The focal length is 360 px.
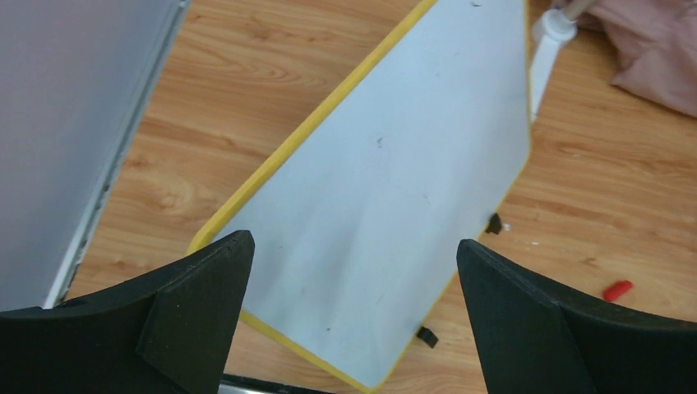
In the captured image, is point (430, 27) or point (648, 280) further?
point (648, 280)

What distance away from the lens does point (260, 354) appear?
0.38 meters

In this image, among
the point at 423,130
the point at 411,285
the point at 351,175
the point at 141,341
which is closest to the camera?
the point at 141,341

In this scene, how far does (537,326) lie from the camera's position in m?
0.08

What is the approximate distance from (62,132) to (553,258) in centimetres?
59.2

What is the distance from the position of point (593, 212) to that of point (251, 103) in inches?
18.86

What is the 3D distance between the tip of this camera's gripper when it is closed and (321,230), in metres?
0.07

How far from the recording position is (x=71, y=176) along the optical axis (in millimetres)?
400

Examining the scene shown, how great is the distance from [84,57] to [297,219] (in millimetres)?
365

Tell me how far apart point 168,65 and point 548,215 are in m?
0.54

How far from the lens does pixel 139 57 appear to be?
1.529ft

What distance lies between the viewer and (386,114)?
22.7cm

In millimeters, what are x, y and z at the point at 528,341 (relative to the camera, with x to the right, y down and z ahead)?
(43, 35, 88)

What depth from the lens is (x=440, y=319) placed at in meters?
0.41

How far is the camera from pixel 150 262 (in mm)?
392

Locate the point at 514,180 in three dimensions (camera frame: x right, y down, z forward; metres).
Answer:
(0.214, -0.026, 0.474)

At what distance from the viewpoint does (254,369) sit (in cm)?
37.3

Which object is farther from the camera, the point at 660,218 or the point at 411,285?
the point at 660,218

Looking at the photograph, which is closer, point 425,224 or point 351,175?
point 351,175

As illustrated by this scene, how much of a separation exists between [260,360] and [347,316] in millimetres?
164

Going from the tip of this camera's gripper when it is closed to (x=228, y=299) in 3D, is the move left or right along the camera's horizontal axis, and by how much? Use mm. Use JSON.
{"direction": "left", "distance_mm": 44}

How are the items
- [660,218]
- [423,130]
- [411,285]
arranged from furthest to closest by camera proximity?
[660,218]
[411,285]
[423,130]

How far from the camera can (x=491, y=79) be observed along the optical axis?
1.025 feet

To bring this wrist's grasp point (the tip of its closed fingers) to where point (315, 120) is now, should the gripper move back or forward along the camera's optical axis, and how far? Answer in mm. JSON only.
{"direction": "forward", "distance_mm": 39}

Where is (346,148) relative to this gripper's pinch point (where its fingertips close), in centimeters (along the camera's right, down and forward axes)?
(-0.4, -5.0, 6.2)

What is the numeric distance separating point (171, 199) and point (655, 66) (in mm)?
656

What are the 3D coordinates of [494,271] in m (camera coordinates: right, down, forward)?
(0.043, 0.022, 0.109)
